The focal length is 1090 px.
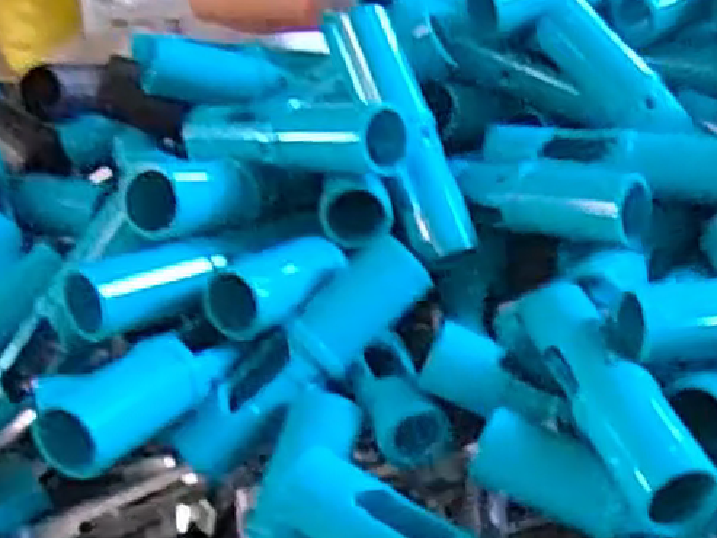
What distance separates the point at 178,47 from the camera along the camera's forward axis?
571 millimetres

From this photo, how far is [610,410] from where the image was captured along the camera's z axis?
372mm

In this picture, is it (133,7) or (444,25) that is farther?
(133,7)

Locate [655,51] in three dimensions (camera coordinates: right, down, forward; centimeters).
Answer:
(15.1, -11.2, 55.0)

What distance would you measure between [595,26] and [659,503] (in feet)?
0.85

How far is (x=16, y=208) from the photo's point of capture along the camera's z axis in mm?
606

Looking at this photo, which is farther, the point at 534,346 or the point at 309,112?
the point at 309,112

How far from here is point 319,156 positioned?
1.610ft

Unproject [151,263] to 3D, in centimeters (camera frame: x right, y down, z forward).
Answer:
(-8.2, -0.1, 46.1)

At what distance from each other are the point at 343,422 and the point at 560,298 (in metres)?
0.10

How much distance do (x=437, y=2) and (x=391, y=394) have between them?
0.716 ft

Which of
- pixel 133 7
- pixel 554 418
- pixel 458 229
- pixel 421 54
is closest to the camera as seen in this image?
pixel 554 418

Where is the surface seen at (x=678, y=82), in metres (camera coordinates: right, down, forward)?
(0.164, -0.097, 0.551)

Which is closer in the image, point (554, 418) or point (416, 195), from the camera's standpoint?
point (554, 418)

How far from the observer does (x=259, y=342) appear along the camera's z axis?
1.474ft

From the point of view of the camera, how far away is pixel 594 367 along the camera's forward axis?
388mm

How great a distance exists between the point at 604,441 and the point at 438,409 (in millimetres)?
79

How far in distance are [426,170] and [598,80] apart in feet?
0.33

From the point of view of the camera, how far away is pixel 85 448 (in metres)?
0.40

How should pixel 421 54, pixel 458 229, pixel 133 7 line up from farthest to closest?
1. pixel 133 7
2. pixel 421 54
3. pixel 458 229

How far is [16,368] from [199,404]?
0.341 ft

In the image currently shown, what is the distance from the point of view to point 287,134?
0.49 meters

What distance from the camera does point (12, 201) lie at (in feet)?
1.99
